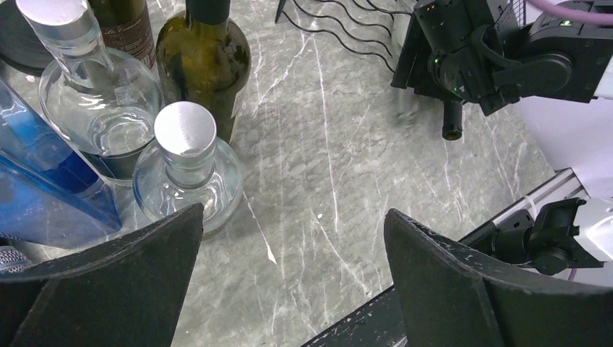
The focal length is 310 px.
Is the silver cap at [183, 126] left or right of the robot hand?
left

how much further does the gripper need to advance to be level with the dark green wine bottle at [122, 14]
18.3 centimeters

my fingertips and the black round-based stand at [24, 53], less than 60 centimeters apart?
yes

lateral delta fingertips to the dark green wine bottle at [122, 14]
14.8 centimeters to the left

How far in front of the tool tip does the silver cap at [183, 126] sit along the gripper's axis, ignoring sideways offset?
4.8 centimeters

